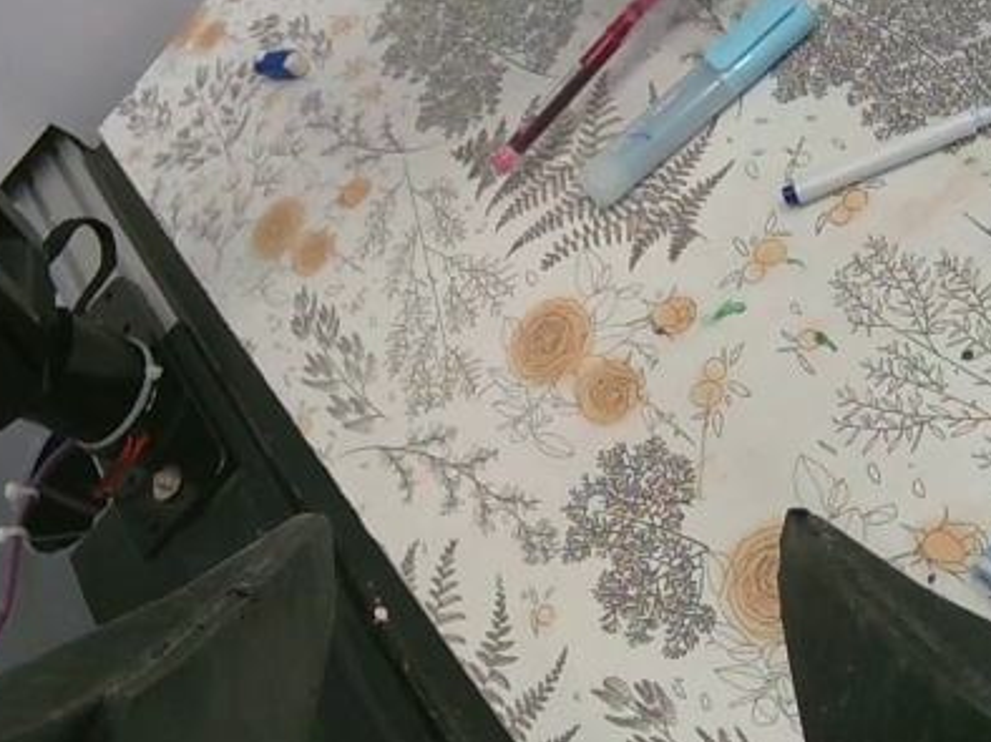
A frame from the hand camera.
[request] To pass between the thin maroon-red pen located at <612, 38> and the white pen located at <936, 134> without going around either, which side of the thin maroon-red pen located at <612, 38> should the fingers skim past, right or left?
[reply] right
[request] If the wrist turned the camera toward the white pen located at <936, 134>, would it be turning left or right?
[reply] right
